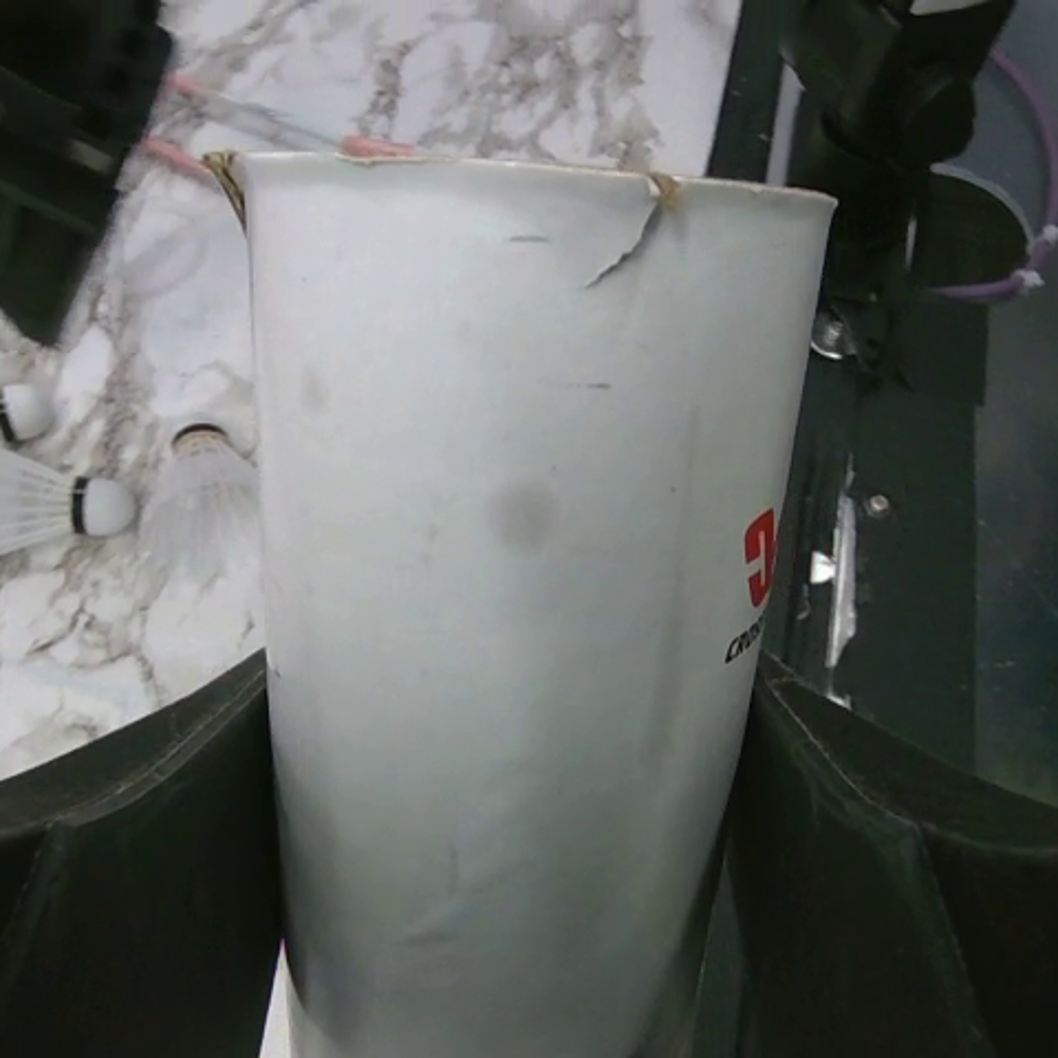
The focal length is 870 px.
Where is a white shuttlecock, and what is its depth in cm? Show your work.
Pixel: (201, 508)
Opposite edges: (182, 569), (233, 449)
Apparent size = sqrt((233 - 182)**2 + (569 - 449)**2) = 130 px
True size ~ 6.0 cm
Distance from the camera = focal length * true size / apparent size = 870 * 6.0 / 130 = 40.2 cm
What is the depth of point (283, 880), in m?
0.11
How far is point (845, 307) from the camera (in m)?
0.45
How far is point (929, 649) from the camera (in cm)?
37.9
